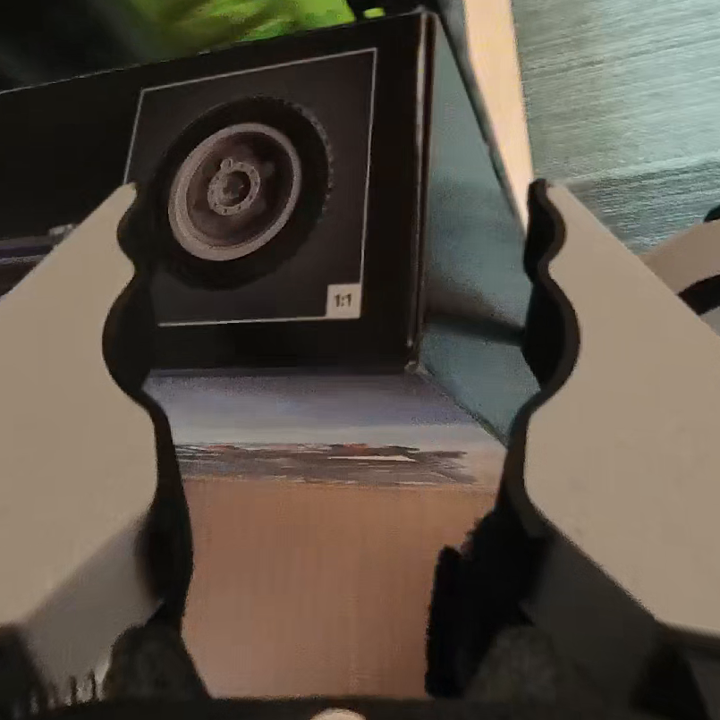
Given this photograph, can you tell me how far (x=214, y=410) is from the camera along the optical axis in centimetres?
16.5

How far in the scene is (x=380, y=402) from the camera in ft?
0.468

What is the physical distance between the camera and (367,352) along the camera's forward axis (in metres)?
0.123

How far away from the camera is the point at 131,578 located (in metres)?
0.073

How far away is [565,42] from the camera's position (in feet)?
3.812

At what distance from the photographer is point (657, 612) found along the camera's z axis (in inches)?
2.59

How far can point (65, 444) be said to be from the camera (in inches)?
3.10
